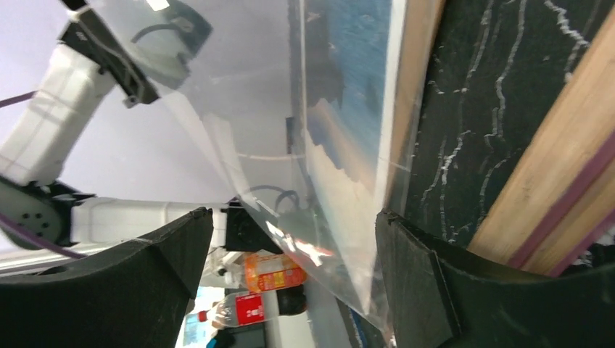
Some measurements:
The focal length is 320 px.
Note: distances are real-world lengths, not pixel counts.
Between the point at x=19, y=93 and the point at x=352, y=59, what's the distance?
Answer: It's about 0.650m.
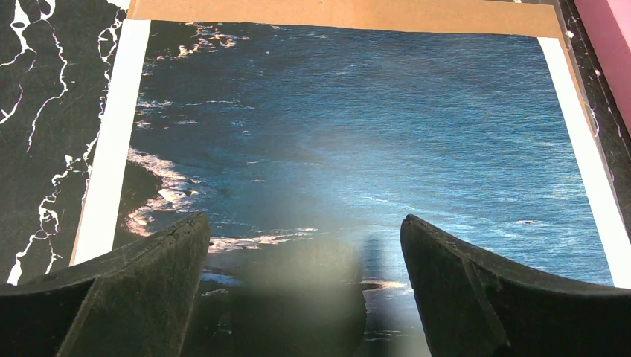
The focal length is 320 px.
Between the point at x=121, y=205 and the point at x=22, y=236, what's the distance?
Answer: It's about 0.050m.
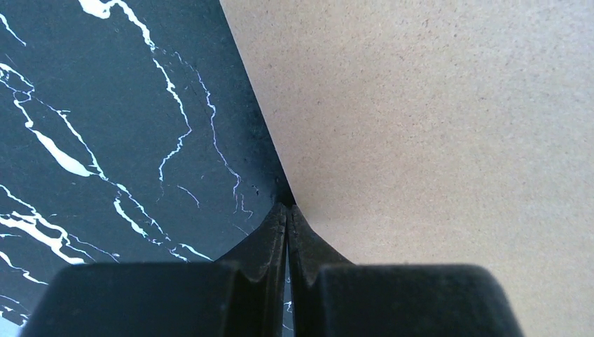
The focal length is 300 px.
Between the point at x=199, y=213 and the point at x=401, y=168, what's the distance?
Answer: It's about 0.099m.
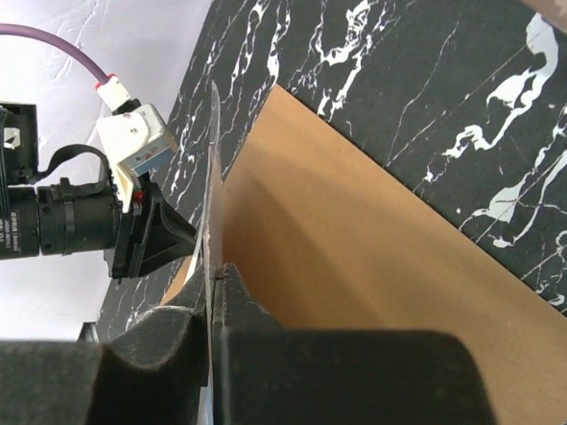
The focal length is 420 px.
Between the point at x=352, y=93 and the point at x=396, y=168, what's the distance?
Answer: It's about 0.074m.
